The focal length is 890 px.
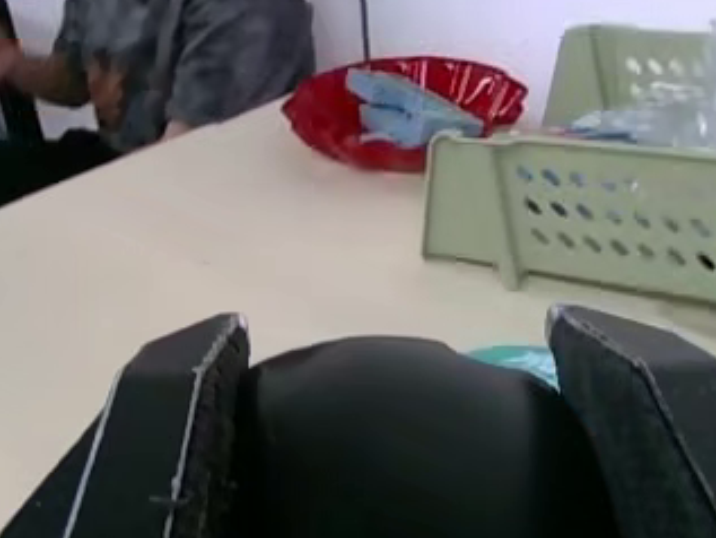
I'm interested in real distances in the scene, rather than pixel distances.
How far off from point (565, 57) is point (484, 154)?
241 mm

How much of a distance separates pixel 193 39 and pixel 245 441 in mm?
1179

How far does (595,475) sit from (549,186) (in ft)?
1.770

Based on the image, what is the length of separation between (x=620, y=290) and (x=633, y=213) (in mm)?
60

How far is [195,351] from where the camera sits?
7.9 centimetres

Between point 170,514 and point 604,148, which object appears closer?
point 170,514

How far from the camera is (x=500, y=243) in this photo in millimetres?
634

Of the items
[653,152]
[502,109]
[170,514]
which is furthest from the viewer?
[502,109]

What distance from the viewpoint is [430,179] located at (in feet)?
2.147

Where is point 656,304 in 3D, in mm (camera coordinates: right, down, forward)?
(199, 24, 602)

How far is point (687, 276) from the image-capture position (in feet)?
1.911

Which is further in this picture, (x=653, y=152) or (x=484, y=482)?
(x=653, y=152)

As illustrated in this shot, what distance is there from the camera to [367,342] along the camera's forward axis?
0.091m

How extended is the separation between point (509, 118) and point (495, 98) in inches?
2.86

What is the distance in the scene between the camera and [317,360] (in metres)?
0.088

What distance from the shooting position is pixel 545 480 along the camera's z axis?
7.6 cm

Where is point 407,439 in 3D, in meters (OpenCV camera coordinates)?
(0.004, 0.015, 0.076)

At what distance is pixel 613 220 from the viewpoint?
592mm

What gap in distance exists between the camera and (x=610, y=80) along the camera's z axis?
2.573ft

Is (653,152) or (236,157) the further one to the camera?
(236,157)

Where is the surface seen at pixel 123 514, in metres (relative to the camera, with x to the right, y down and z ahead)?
(-0.016, 0.017, 0.060)

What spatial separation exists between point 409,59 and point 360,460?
909 mm

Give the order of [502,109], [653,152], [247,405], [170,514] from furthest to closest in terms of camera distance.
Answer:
1. [502,109]
2. [653,152]
3. [247,405]
4. [170,514]
